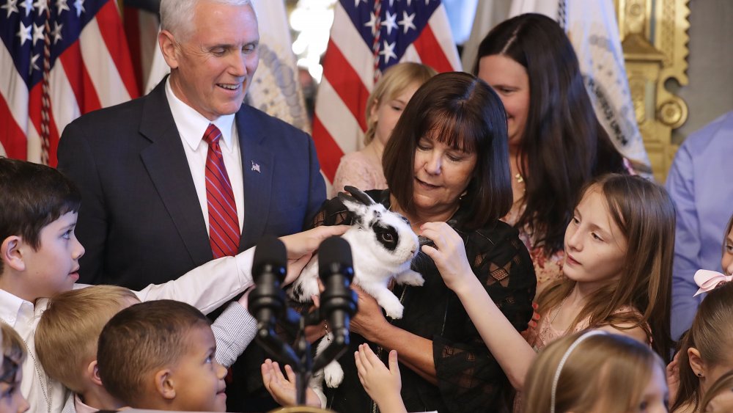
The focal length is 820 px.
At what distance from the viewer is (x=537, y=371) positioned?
176cm

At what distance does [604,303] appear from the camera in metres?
2.43

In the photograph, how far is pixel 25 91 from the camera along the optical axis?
136 inches

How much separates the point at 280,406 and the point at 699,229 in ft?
5.68

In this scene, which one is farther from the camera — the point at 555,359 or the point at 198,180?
the point at 198,180

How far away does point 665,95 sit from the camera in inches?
160

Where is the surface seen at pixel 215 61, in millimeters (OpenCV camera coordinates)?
(-457, -440, 2492)

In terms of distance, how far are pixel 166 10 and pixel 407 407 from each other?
1.42 meters

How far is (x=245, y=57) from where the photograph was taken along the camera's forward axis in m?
2.57

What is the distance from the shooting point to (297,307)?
90.3 inches

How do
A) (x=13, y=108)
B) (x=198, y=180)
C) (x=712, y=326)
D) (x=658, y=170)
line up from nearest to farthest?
(x=712, y=326) → (x=198, y=180) → (x=13, y=108) → (x=658, y=170)

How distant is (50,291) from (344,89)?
75.6 inches

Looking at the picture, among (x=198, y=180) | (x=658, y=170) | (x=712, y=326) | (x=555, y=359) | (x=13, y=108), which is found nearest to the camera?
(x=555, y=359)

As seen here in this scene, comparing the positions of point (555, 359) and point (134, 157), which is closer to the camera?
point (555, 359)

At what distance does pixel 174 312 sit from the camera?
1949mm

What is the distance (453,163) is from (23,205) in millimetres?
1165

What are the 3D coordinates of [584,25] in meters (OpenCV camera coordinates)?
(0.99, -0.82, 3.73)

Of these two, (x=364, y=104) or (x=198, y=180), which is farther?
(x=364, y=104)

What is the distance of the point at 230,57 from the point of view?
251 cm

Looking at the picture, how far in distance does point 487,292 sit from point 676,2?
245 cm

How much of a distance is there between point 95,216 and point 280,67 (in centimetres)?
146

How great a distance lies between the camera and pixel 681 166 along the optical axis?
309 centimetres

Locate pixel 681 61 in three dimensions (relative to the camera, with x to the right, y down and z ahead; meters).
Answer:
(1.55, -0.72, 4.05)
